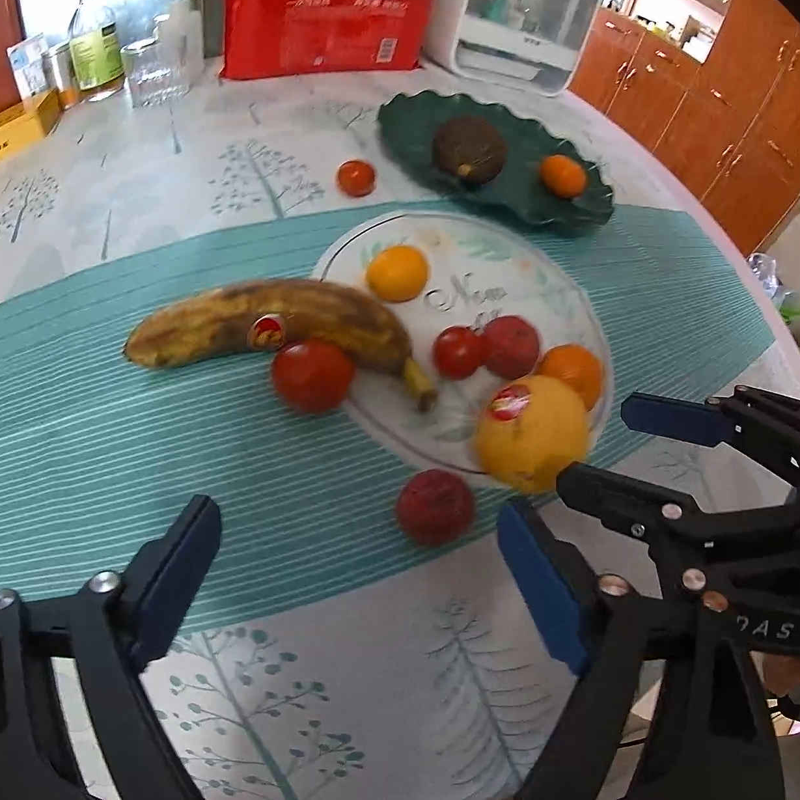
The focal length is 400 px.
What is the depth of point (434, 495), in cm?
15.5
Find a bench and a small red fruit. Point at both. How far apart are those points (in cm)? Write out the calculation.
Bench: pixel (32, 449), depth ~ 16.2 cm
Small red fruit: pixel (435, 506), depth ~ 15.2 cm
Gap across the image ~ 20.6 cm
Depth gap = 16.2 - 15.2 = 1.0 cm
Straight-line distance = sqrt(gap across the image**2 + depth gap**2) = sqrt(20.6**2 + 1.0**2) = 20.6 cm
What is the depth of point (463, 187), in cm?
25.7
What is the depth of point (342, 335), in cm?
18.3
